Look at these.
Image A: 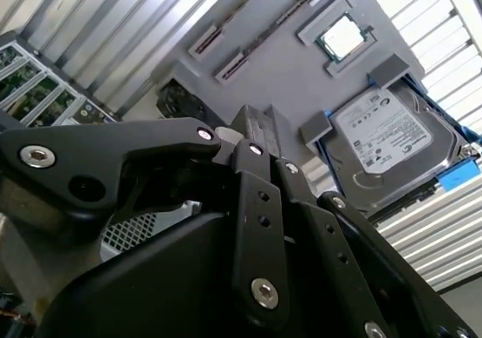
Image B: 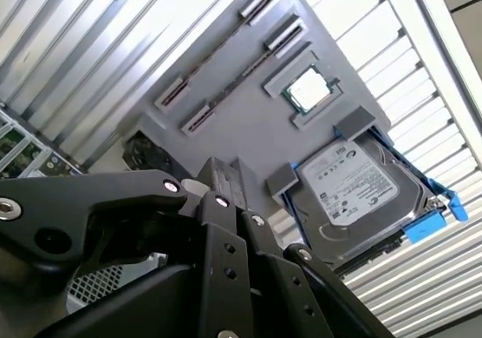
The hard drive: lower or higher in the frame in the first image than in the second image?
Higher.
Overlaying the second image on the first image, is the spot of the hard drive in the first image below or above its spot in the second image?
Above.
